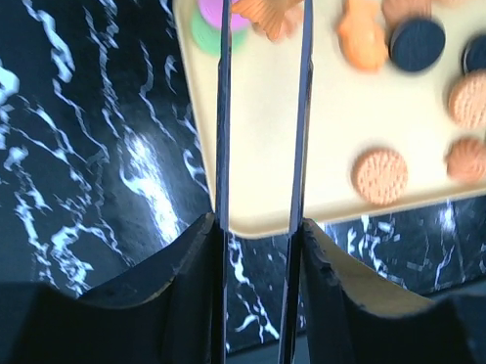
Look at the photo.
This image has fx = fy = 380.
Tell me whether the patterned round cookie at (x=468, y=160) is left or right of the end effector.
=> right
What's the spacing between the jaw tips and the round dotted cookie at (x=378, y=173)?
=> 20.7 centimeters
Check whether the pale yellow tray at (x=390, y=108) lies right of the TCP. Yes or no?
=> yes
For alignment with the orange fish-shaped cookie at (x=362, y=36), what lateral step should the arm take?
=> right: 7.9 centimeters
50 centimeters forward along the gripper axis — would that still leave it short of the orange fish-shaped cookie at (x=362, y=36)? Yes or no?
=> no
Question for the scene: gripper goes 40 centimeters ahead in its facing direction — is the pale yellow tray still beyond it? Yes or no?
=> no
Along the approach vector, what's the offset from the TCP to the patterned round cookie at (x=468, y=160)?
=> 14.5 centimeters
